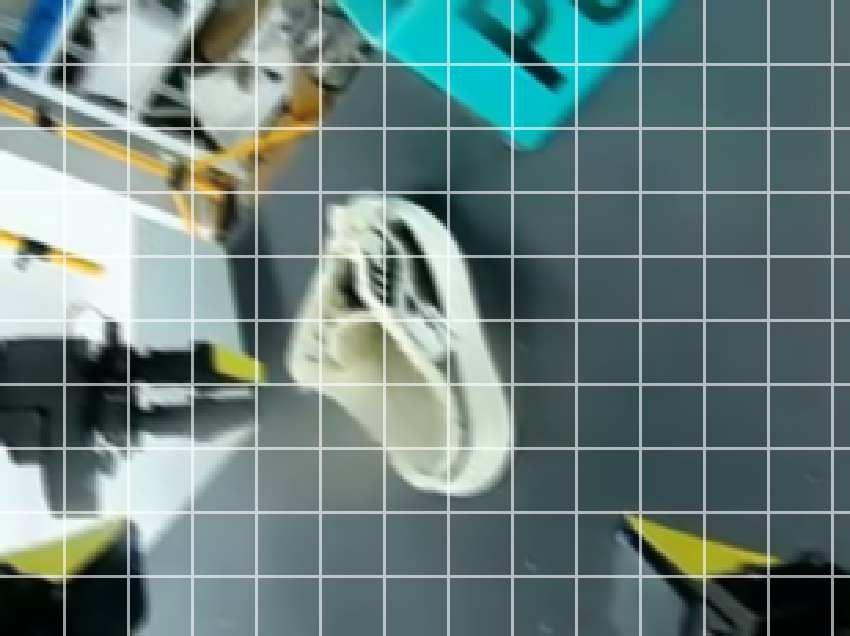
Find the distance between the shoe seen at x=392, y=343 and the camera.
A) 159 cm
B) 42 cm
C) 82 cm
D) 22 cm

B

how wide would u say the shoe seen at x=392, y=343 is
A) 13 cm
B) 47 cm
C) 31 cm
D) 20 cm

A

